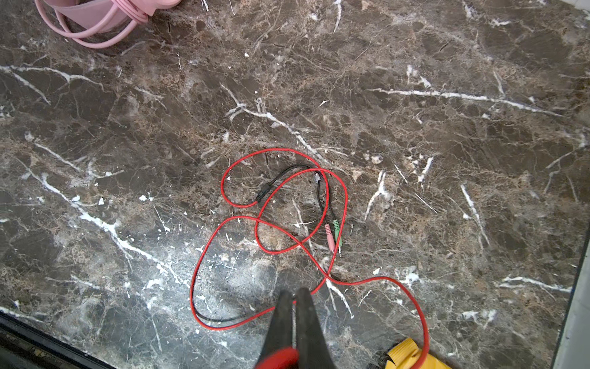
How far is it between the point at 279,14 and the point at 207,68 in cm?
13.6

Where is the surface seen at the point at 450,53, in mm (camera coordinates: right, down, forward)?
(232, -180, 307)

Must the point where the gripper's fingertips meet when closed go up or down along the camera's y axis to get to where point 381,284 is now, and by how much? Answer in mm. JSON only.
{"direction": "down", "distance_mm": 83}

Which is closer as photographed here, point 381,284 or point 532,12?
point 381,284

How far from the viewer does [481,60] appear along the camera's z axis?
0.305m

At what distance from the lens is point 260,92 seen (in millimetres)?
311

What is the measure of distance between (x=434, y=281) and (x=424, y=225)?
7.2 centimetres

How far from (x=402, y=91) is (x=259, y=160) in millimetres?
231

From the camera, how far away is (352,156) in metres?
0.301

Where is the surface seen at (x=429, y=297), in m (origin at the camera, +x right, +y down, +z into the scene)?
(0.186, 0.148, 0.285)

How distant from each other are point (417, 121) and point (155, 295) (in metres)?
0.445

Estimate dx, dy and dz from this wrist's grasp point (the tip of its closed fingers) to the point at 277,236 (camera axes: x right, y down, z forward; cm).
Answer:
(-2.3, 2.3, 20.2)

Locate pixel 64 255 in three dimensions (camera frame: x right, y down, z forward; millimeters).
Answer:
(-338, 100, 303)

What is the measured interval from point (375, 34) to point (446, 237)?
11.66 inches

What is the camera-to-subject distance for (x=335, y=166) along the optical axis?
0.301m

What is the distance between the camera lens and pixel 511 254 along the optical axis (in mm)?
286

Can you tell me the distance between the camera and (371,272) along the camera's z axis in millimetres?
289

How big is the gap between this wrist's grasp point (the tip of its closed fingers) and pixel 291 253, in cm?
20.5

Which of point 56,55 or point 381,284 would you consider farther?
point 56,55

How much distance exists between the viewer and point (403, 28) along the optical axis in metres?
0.312

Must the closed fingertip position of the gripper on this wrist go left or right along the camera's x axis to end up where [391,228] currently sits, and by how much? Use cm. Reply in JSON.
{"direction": "right", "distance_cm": 13.9}

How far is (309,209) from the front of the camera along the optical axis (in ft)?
0.976

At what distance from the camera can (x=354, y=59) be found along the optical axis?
311mm

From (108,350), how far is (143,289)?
9.3 centimetres
